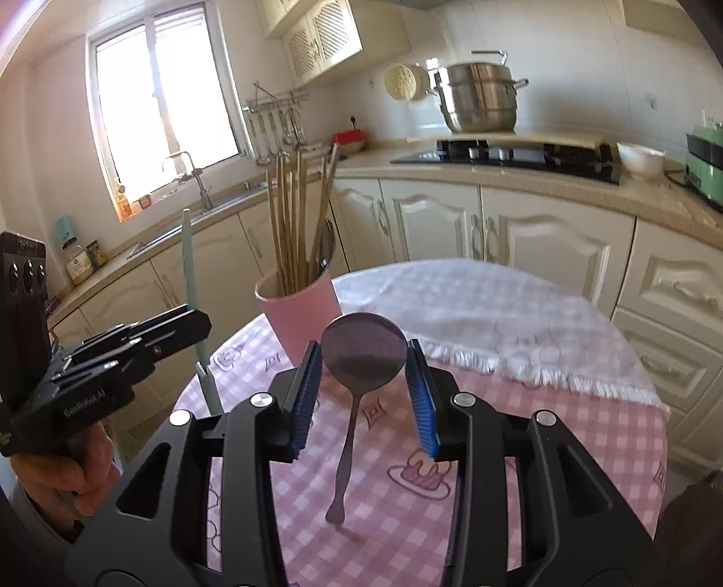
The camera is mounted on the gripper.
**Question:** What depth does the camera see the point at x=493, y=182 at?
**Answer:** 0.598 meters, roughly.

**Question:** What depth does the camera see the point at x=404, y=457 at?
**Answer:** 0.198 meters, roughly.

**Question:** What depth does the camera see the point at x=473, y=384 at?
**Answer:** 0.244 meters, roughly.

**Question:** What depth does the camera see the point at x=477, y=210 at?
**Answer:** 0.683 meters, roughly.

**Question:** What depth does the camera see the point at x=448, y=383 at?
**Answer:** 0.087 meters, roughly.

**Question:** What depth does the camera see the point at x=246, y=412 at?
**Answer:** 0.067 meters, roughly.

